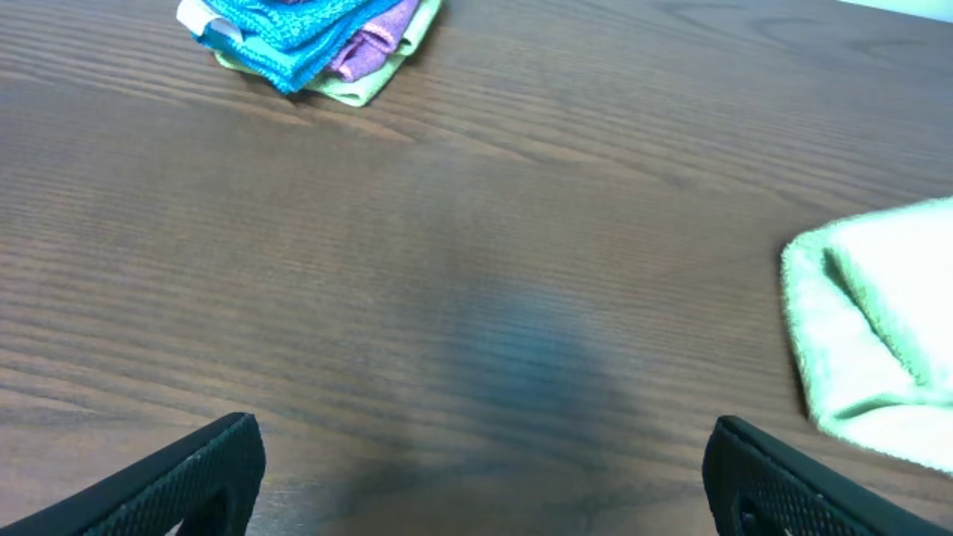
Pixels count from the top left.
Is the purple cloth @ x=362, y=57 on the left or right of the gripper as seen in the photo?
Left, no doubt.
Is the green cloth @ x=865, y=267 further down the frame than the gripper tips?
No.
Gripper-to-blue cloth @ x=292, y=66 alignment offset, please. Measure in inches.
4.0 inches to the left and 2.2 inches up in the gripper's own frame.
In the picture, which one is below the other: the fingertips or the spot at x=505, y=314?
In the picture, the fingertips are below the spot at x=505, y=314.
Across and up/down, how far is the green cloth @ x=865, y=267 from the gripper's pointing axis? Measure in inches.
The in-plane displacement from the gripper axis to the green cloth @ x=865, y=267 amounts to 8.2 inches to the right and 1.6 inches down.
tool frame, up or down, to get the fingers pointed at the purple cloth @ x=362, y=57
In the gripper frame, the vertical direction toward the purple cloth @ x=362, y=57 is up.
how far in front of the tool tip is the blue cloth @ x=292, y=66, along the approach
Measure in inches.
Around 8.3 inches to go.
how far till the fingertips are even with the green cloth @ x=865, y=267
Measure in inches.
6.4 inches from the fingertips.
